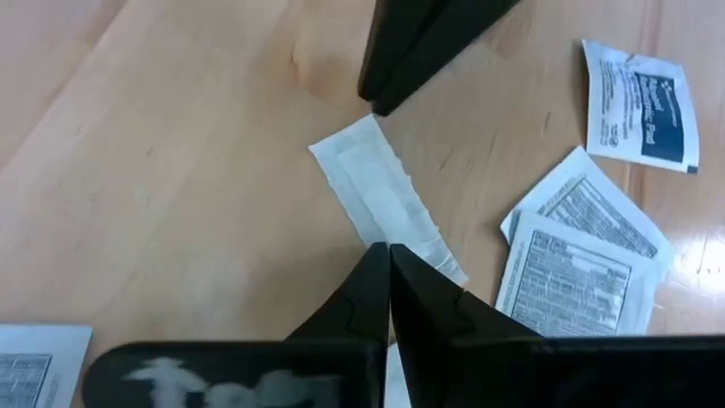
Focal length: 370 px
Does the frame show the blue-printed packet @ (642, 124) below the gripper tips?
No.
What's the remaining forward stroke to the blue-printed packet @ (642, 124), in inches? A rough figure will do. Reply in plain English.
The axial distance from the jaws to the blue-printed packet @ (642, 124) is 2 in.
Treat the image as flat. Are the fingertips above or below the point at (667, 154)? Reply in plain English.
The fingertips appear below the point at (667, 154) in the image.
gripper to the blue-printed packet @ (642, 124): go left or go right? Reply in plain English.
Aligning the TCP with the blue-printed packet @ (642, 124) requires a shift to the right.
